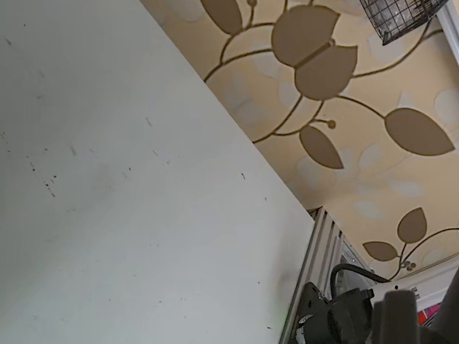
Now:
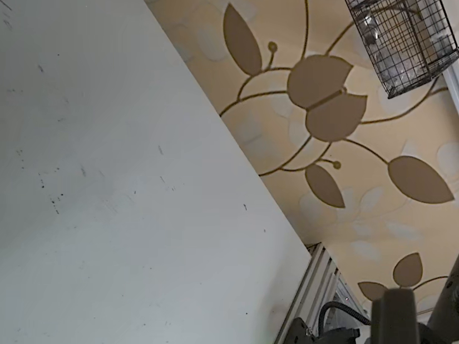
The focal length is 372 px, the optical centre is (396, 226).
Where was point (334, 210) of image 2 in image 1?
[333, 171]
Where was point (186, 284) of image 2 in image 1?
[195, 258]
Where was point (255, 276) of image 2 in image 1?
[262, 245]
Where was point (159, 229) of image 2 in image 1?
[160, 205]
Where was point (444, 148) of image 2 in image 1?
[441, 96]
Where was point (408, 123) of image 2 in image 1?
[402, 72]
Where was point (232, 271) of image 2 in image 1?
[239, 242]
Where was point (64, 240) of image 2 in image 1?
[65, 223]
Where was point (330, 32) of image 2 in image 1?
out of view
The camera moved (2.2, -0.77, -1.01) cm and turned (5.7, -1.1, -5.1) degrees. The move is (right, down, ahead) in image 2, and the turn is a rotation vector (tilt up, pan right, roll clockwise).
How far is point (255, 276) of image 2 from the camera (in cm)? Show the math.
In image 1: (262, 245)
Lens distortion: small
Corrected for the turn = (262, 245) rotated by (-5.7, 1.1, 5.1) degrees = (266, 270)
Parallax in x = 266 - 255 = 11 px
Pixels from centre = 266 - 396 = -130 px
Depth = (focal length × move right - pixels from centre × move ahead) / parallax = (372 × 2.2 - (-130) × (-1.01)) / 11 = (818.4 - 131.3) / 11 = 687.1 / 11 = 62.5 cm
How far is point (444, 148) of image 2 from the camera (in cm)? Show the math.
In image 1: (441, 96)
Lens distortion: small, but non-square pixels can throw off triangulation
Estimated depth ≈ 73.5 cm
